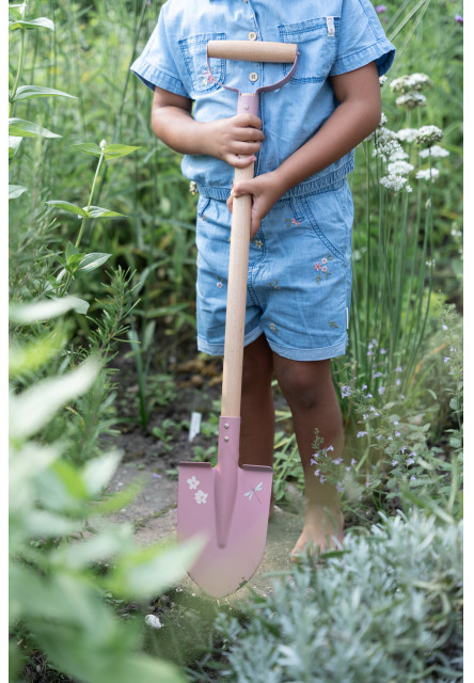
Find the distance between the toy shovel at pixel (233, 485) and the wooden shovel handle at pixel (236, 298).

0.8 feet

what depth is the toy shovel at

4.5 feet

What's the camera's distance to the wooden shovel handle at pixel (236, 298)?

4.5 feet

